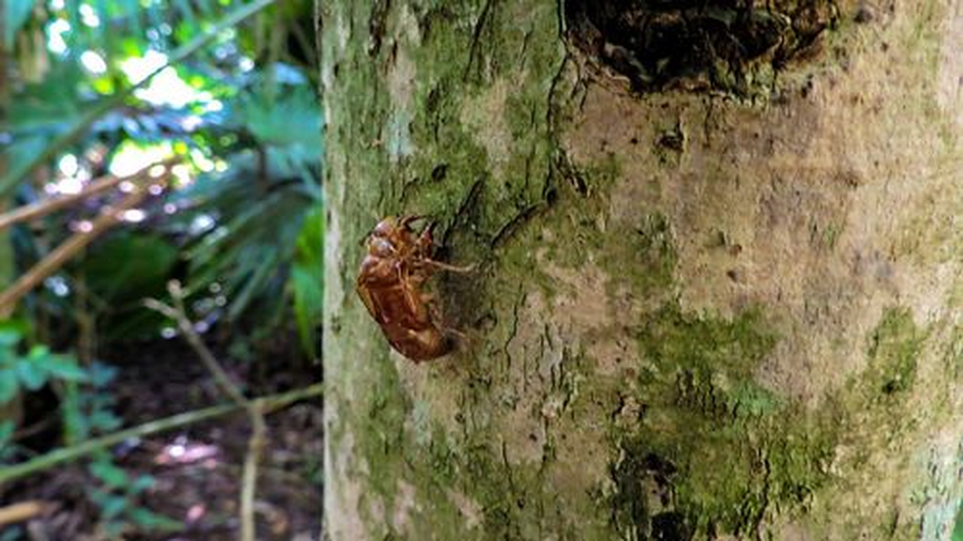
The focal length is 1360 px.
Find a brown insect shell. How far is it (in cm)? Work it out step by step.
Location: (401, 289)
Endpoints: (384, 220), (418, 360)
Apparent size = √((418 - 384)² + (360 - 220)²) = 144 px
Real size ≈ 3.0 cm
Distance = focal length · real size / apparent size = 1360 · 3.0 / 144 = 28.3 cm
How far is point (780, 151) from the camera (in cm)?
23.7
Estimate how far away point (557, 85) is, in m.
0.248
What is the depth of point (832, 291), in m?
0.244
